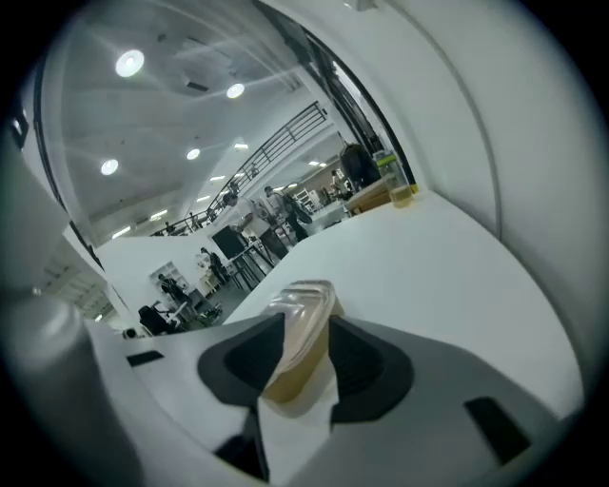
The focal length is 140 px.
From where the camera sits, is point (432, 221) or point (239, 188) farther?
point (239, 188)

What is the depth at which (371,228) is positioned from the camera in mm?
415

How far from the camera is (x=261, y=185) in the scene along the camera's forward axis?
580.3cm

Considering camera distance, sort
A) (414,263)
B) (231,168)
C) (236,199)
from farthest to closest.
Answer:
1. (231,168)
2. (236,199)
3. (414,263)

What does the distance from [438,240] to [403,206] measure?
0.221m

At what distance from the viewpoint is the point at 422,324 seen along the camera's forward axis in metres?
0.122

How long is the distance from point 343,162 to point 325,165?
15.146 ft

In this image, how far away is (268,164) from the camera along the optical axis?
5206 mm

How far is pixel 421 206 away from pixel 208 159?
8.194 metres

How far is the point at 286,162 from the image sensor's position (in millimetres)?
5040

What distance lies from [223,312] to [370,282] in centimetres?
331.9

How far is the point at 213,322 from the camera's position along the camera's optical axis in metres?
2.325

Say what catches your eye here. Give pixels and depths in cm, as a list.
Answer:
- container (303, 327): 15.7 cm

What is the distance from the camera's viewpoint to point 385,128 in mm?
989

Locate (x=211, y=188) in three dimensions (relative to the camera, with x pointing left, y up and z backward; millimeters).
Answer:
(5167, 3036, -6743)

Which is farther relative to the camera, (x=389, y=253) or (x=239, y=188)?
(x=239, y=188)

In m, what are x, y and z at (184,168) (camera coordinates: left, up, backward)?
(5.671, 3.509, -5.013)

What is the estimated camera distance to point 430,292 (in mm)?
146
